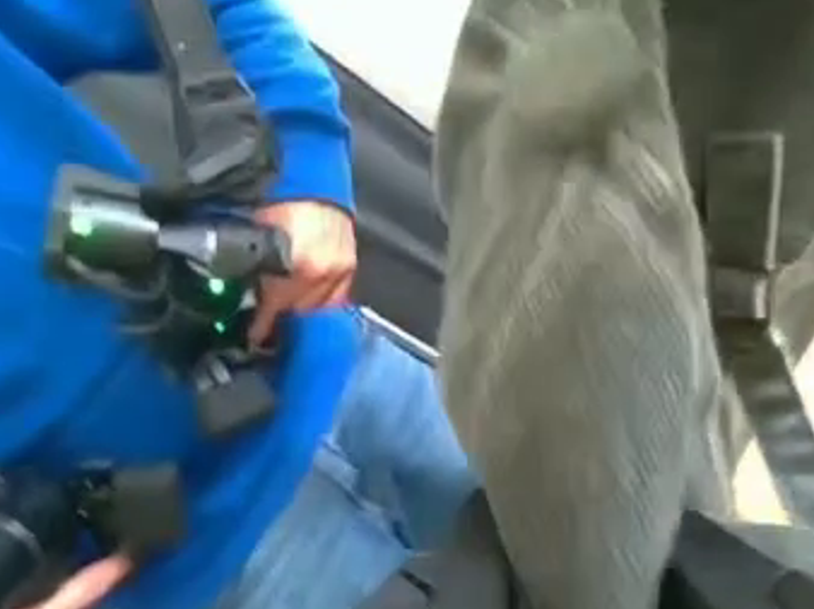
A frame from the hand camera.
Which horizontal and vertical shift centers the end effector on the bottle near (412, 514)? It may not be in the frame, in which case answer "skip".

skip

